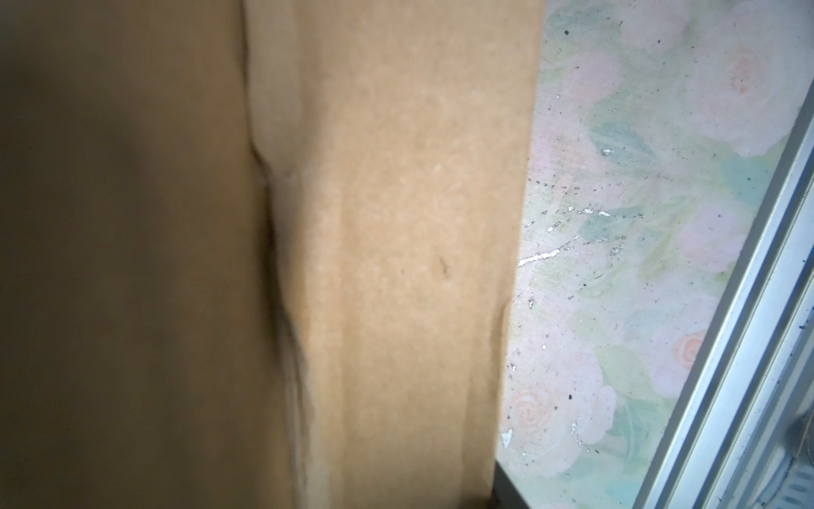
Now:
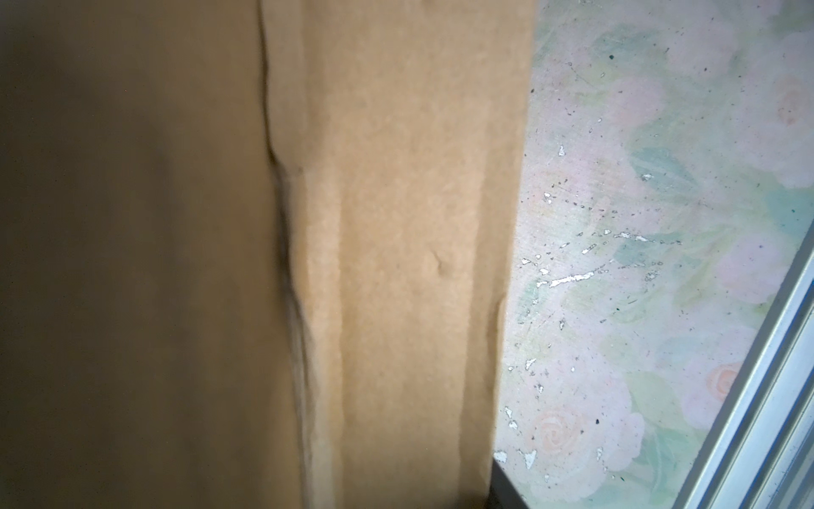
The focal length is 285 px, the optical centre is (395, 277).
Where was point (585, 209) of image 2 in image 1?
[548, 187]
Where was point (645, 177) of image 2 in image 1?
[605, 152]
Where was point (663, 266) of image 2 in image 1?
[627, 240]
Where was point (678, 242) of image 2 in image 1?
[640, 215]
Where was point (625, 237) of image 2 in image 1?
[588, 213]
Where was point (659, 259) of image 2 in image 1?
[622, 233]
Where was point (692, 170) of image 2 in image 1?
[650, 143]
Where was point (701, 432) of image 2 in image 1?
[670, 401]
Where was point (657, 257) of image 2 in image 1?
[620, 231]
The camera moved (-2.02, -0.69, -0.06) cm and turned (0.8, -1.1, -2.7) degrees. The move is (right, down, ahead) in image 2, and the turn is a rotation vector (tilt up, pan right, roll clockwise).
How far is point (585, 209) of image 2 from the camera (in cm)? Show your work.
Same point in image 1: (548, 187)
Lens distortion: small
Without the rotation = (548, 187) rotated by (-0.8, 1.1, 2.7) degrees = (558, 198)
Disparity in x = 558 − 585 = -27 px
Pixels from centre = 558 − 395 = 163 px
Depth = (focal length × move right − pixels from centre × move ahead) ÷ disparity = (285 × (-2.02) − 163 × (-0.06)) ÷ (-27) = (-575.7 − (-9.78)) ÷ (-27) = -565.92 ÷ (-27) = 21.0 cm
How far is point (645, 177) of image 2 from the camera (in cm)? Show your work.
Same point in image 1: (605, 152)
Lens distortion: small
Without the rotation = (605, 152) rotated by (-0.8, 1.1, 2.7) degrees = (618, 165)
Disparity in x = 618 − 645 = -27 px
Pixels from centre = 618 − 395 = 223 px
Depth = (focal length × move right − pixels from centre × move ahead) ÷ disparity = (285 × (-2.02) − 223 × (-0.06)) ÷ (-27) = (-575.7 − (-13.38)) ÷ (-27) = -562.32 ÷ (-27) = 20.8 cm
